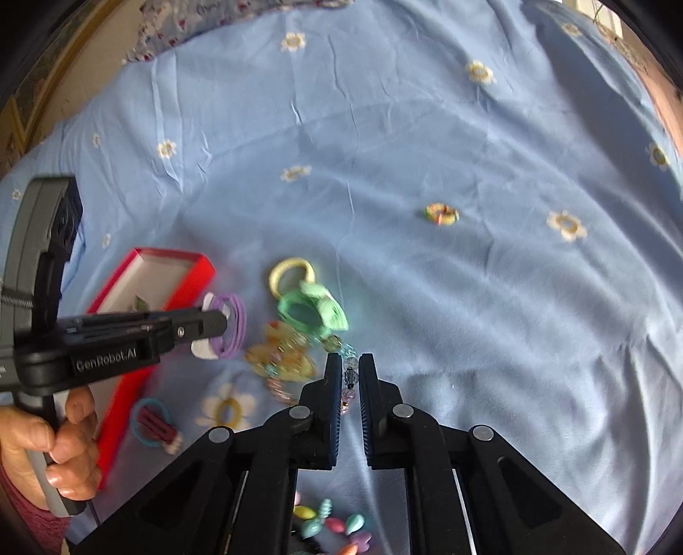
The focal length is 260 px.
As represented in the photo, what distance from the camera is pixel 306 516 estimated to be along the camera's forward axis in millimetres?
98

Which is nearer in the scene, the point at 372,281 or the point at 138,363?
the point at 138,363

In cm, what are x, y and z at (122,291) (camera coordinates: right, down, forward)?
(-34.7, -0.3, 29.6)

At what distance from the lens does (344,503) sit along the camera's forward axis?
10.3 cm

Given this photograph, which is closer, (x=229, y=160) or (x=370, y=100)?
(x=370, y=100)

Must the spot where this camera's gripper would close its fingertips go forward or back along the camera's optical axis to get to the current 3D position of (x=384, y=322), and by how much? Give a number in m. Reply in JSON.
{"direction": "forward", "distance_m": 0.036}

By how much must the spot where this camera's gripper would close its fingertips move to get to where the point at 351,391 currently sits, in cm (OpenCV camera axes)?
(0.1, 1.7, 0.7)

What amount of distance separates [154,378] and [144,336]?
0.433ft

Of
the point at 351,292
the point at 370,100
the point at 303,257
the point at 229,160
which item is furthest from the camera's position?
the point at 229,160

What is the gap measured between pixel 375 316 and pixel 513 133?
33.7 cm

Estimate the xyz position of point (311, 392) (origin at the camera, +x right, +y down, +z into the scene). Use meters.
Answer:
(-0.013, 0.036, 0.089)

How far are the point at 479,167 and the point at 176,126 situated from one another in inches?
21.87

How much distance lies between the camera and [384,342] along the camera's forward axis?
0.159 m

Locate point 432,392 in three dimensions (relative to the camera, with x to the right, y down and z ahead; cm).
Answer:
(4.7, 5.5, 13.3)

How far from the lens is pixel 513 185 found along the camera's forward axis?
0.764ft

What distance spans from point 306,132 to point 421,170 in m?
0.205

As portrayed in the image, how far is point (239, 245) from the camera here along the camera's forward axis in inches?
10.10

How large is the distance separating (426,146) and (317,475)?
1.184 ft

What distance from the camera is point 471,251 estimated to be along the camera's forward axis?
177 millimetres

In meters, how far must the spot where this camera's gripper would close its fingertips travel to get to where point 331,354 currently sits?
0.019

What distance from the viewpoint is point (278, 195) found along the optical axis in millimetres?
304

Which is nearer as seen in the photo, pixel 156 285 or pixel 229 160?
pixel 156 285

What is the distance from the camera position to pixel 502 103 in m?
0.259

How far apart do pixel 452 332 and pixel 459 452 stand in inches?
3.64

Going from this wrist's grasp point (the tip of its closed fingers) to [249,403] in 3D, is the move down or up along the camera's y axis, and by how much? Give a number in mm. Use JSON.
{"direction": "down", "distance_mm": 37}

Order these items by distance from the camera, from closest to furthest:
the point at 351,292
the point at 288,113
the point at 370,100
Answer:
the point at 351,292, the point at 370,100, the point at 288,113

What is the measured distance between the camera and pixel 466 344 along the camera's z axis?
0.140m
